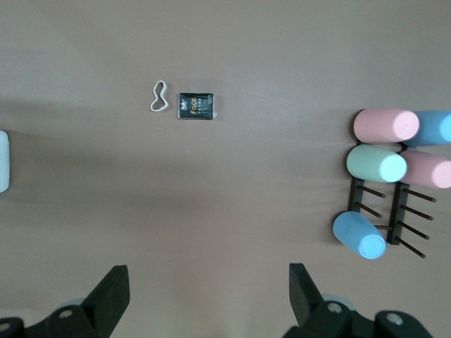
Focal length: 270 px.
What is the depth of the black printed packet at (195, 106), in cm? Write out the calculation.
Actual size ≈ 7.0 cm
Opposite edges: (179, 106), (212, 106)
Size in pixels = 212 - 179 = 33 px
Depth = focal length · actual size / size in pixels = 270 · 7.0 / 33 = 57.3 cm
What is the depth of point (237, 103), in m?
0.601
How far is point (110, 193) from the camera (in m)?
0.627
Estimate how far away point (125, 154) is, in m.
0.615
